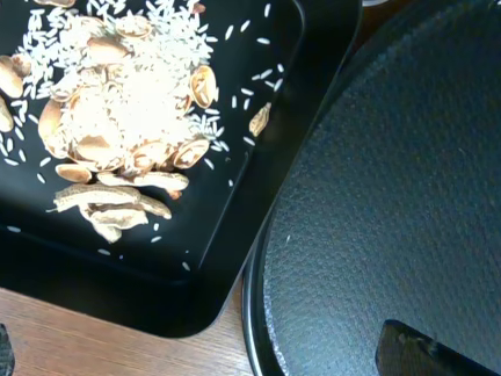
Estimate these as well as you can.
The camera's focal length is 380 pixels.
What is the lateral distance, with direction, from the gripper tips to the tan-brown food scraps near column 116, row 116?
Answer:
left by 1.6 in
